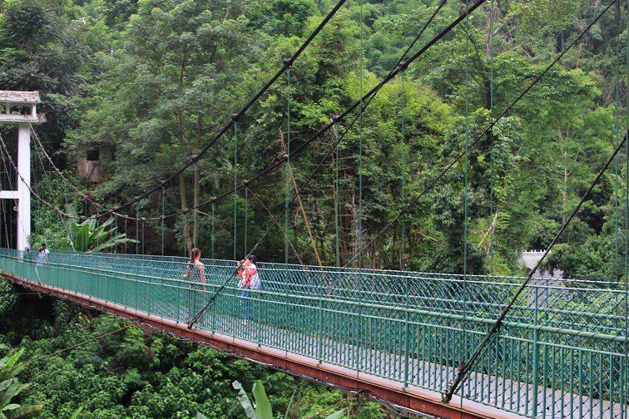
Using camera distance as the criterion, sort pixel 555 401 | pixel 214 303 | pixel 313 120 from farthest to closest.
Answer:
pixel 313 120 → pixel 214 303 → pixel 555 401

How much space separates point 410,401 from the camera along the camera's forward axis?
17.7 feet

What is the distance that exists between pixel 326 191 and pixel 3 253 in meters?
8.03

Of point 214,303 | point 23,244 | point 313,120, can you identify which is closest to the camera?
point 214,303

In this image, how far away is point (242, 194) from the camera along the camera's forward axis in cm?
2117

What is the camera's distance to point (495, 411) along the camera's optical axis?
16.0 feet

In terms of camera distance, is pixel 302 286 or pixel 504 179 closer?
pixel 302 286

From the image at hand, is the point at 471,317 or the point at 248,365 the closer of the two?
the point at 471,317

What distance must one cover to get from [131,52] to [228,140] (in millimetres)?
3496

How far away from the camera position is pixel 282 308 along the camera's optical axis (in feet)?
25.0

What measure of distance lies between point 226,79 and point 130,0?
25.4ft

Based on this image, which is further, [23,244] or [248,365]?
[23,244]

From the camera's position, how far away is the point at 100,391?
13.3m

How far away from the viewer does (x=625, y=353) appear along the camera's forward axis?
4083mm

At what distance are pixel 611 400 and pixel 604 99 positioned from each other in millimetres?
24511

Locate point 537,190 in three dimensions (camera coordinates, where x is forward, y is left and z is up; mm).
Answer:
(20599, -5806, 485)

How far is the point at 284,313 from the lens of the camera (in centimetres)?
757

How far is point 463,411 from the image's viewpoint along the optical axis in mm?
4863

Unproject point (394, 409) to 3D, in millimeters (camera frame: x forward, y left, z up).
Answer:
(5539, -561, -1398)

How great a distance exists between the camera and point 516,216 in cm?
1897

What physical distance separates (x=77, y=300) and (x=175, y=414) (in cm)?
244

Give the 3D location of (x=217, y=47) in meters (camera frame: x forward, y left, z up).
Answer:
(21.28, 2.58, 4.30)

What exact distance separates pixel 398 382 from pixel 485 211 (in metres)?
11.6
